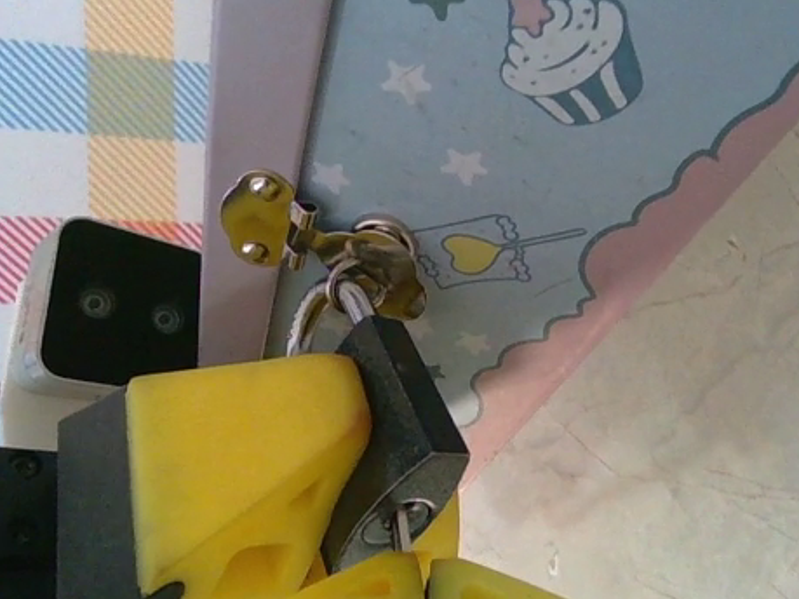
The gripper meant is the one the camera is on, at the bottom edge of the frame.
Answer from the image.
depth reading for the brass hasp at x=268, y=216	113 millimetres
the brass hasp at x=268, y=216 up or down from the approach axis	Up
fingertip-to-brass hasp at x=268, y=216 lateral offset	Left by 26 millimetres
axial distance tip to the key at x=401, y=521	9 millimetres
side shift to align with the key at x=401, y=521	Left by 4 millimetres
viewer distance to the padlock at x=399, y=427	96 millimetres
